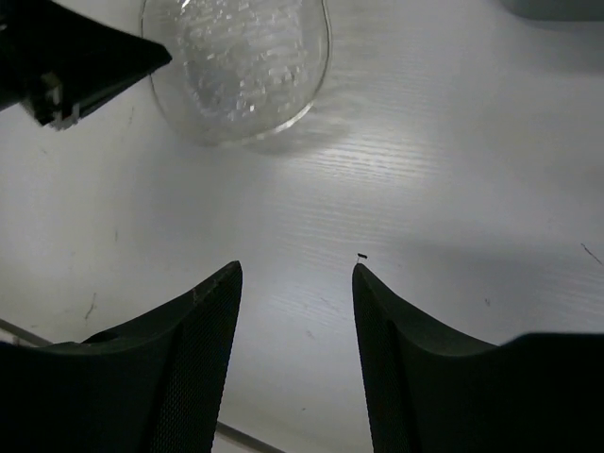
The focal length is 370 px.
### what depth is point (366, 221) at
(Unit: inches) Number only.
11.7

### Give me the range from the camera to point (405, 77). (Unit: inches) Number only.
10.8

### Compare the depth of point (111, 416) and point (436, 56); which is closer to the camera?
point (111, 416)

### Distance of point (181, 134) from the lens? (Unit: inches) Number only.
14.1

